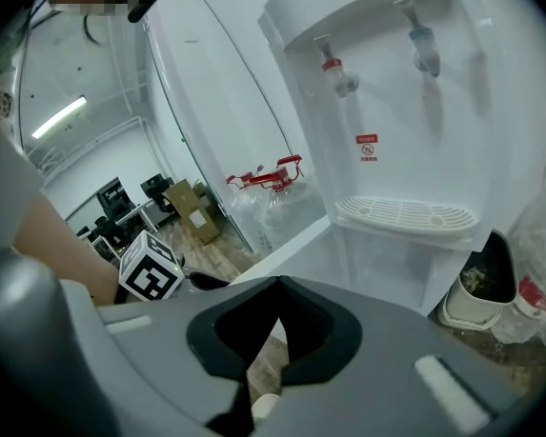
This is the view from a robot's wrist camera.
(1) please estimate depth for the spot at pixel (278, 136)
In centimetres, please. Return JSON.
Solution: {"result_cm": 57.4}
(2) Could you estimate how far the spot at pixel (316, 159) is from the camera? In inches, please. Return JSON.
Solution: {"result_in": 9.4}
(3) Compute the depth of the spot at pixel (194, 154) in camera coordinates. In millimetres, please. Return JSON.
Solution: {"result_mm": 652}
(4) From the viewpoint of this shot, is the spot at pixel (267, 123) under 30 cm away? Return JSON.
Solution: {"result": false}
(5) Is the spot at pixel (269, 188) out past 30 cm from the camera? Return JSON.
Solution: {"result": true}
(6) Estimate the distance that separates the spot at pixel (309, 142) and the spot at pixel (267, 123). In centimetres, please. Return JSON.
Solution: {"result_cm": 46.2}
